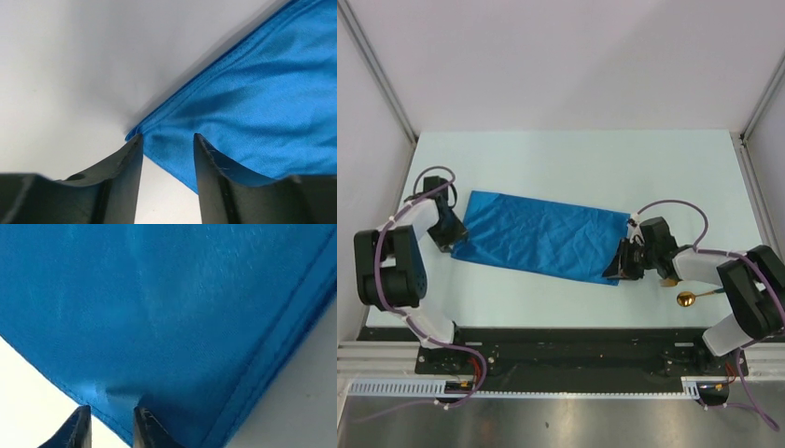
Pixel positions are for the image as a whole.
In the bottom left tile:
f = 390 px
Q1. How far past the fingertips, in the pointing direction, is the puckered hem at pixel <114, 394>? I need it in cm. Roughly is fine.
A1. Roughly 1 cm

